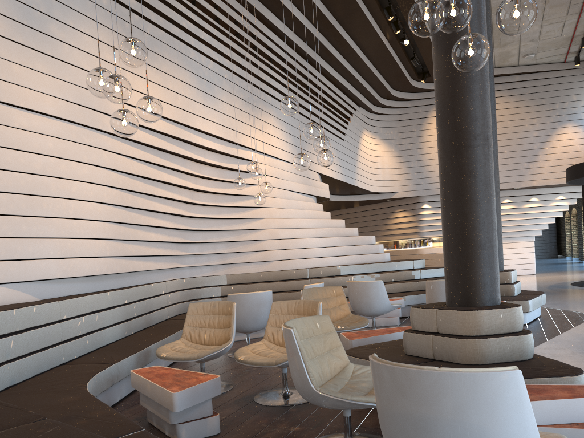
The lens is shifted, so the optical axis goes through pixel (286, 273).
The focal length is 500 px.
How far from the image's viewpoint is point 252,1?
8.12 metres

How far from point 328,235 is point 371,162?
642cm

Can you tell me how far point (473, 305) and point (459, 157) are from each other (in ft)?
3.41

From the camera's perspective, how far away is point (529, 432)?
1616 mm

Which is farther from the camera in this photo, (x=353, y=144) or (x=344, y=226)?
(x=353, y=144)

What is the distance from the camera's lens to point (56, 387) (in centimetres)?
336

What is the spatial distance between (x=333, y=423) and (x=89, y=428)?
162 cm

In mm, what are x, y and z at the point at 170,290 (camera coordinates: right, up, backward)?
(-1650, -237, -7192)

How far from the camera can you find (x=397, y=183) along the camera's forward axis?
15449 mm

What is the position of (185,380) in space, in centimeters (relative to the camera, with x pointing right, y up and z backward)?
(-68, -72, -336)

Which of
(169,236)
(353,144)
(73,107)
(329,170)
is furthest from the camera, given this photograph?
(353,144)

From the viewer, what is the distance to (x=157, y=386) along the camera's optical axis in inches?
129

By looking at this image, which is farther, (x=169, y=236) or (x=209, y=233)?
(x=209, y=233)

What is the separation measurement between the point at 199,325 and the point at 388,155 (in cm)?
1201

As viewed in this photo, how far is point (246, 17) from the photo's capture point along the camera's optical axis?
8146mm

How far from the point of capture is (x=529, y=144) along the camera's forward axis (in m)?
14.7

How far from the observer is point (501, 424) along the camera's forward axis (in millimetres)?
1587

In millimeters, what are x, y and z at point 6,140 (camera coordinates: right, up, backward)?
(-2239, 1068, -4027)

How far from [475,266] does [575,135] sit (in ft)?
44.7

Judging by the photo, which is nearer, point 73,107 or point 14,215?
point 14,215

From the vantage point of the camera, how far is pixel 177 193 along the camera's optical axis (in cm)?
664

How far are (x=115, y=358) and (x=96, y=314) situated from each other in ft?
2.31

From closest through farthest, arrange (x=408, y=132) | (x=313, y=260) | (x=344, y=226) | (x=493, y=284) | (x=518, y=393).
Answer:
(x=518, y=393), (x=493, y=284), (x=313, y=260), (x=344, y=226), (x=408, y=132)
